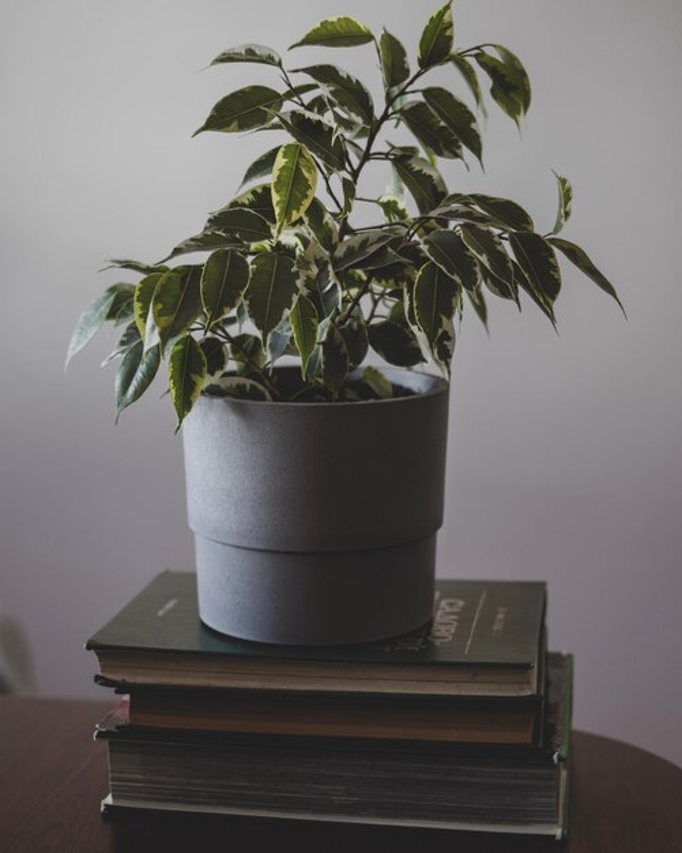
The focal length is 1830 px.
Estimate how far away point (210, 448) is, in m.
1.024
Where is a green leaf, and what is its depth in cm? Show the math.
Position in the image: (436, 309)
Edges: (432, 262), (444, 365)
Apparent size = sqrt((444 - 432)**2 + (365 - 262)**2) = 104 px
Real size ~ 5.5 cm
Depth = focal length * real size / apparent size = 1830 * 5.5 / 104 = 96.8 cm
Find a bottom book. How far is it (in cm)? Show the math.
Position in the image: (350, 773)
Edges: (109, 769), (566, 777)
Apparent size = sqrt((566 - 109)**2 + (777 - 769)**2) = 457 px
Real size ~ 25.0 cm
Depth = focal length * real size / apparent size = 1830 * 25.0 / 457 = 100.1 cm
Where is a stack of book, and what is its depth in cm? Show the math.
Position in the image: (345, 716)
Edges: (112, 711), (569, 724)
Apparent size = sqrt((569 - 112)**2 + (724 - 711)**2) = 457 px
Real size ~ 25.1 cm
Depth = focal length * real size / apparent size = 1830 * 25.1 / 457 = 100.5 cm
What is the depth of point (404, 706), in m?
0.990
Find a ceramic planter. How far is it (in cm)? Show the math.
Position in the image: (316, 513)
Edges: (199, 592), (447, 428)
Apparent size = sqrt((447 - 199)**2 + (592 - 428)**2) = 297 px
Real size ~ 16.4 cm
Depth = focal length * real size / apparent size = 1830 * 16.4 / 297 = 101.1 cm
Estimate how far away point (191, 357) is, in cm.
98.4
